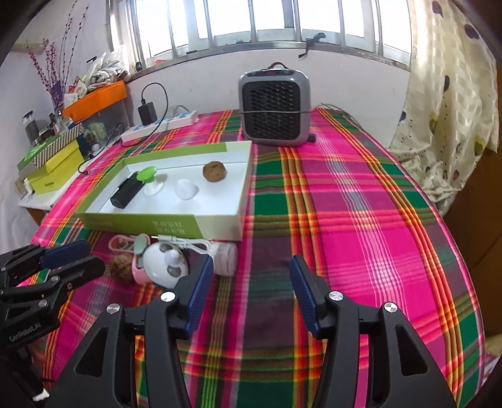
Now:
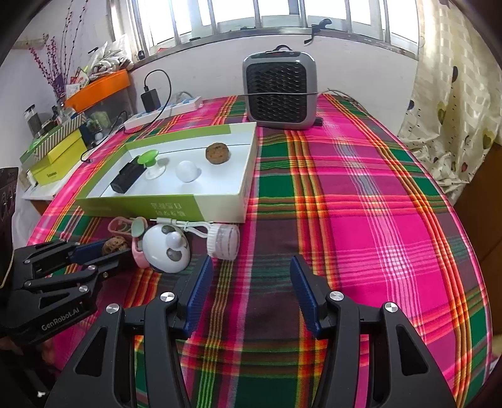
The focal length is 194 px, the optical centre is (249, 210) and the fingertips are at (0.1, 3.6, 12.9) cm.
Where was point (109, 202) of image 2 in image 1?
[110, 218]
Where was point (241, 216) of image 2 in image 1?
[238, 233]
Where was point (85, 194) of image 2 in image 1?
[85, 208]
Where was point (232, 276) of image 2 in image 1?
[231, 290]
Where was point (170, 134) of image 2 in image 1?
[168, 150]
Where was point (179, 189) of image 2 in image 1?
[178, 206]
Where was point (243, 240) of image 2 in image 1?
[240, 257]
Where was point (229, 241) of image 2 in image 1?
[228, 258]
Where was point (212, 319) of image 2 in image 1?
[213, 329]
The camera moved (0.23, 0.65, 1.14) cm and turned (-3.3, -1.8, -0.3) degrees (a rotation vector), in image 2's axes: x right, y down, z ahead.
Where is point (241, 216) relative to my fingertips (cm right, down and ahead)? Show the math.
Match in image 1: (238, 233)
Lens distortion: small
Corrected for the turn = (238, 233) rotated by (3.3, 1.8, 0.3) degrees = (244, 222)
Disparity in y = 222 - 216 = 6 px, too small to triangulate
Estimated depth: about 16.3 cm
Right of the camera = (x - centre x) * depth / focal length = (241 - 249) * 16.3 / 194 = -0.7 cm
Down from the camera = (y - centre y) * depth / focal length = (216 - 210) * 16.3 / 194 = 0.5 cm
Offset = (right, down, depth) - fingertips = (-0.7, 0.5, 16.3) - (0.1, 3.6, 12.9) = (-0.8, -3.1, 3.4) cm
Would the fingertips close on that exact spot? no
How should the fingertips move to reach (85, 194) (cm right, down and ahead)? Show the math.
Match in image 1: (85, 208)
Lens distortion: too large to triangulate
Estimated depth: about 20.3 cm
Right of the camera: about -23.7 cm
Down from the camera: about -2.4 cm
Offset = (right, down, depth) - fingertips = (-23.7, -2.4, 20.3) - (0.1, 3.6, 12.9) = (-23.8, -6.0, 7.4) cm
Would the fingertips close on that exact spot? no
